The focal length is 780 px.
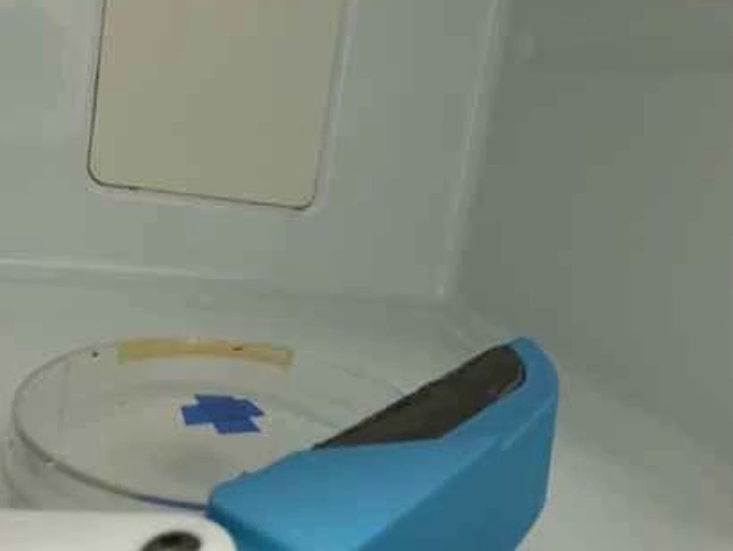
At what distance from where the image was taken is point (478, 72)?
0.366 metres

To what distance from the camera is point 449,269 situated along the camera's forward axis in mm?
382

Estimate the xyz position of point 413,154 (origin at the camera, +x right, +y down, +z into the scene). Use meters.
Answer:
(0.022, -0.057, 0.366)

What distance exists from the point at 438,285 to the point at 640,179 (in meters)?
0.128

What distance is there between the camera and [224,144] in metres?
0.338

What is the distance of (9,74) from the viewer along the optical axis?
30.7 centimetres

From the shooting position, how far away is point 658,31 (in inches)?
11.14

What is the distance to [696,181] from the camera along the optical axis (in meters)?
0.260

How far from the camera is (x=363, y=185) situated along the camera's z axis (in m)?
0.362

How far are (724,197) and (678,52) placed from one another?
2.37 inches

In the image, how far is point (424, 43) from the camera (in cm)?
35.6

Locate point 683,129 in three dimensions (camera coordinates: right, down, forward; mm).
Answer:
(112, -51, 267)

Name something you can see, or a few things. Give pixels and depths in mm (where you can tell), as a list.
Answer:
- petri dish (185, 449)
- white cabinet (701, 231): 256 mm
